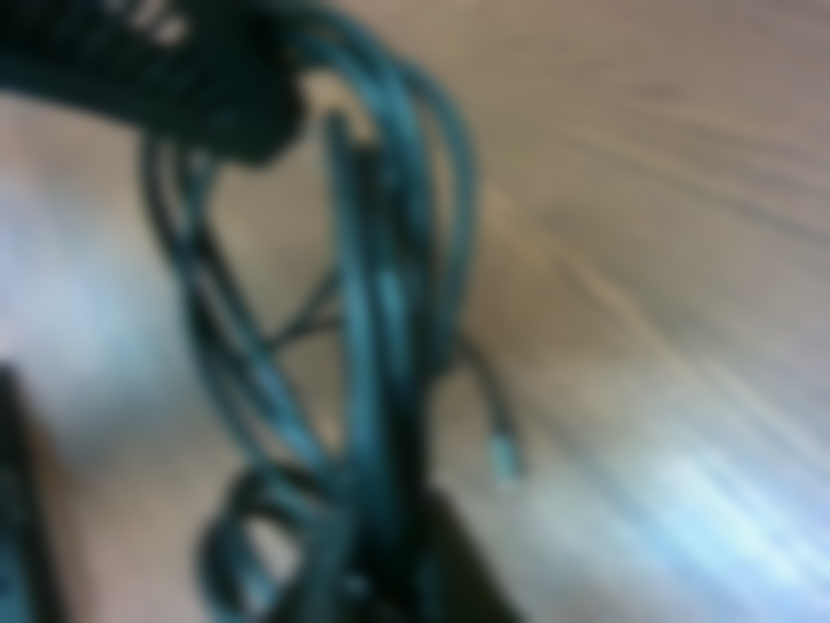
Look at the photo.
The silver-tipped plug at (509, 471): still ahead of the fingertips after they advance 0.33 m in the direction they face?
No

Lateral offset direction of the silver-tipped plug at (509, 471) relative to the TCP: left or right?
Right

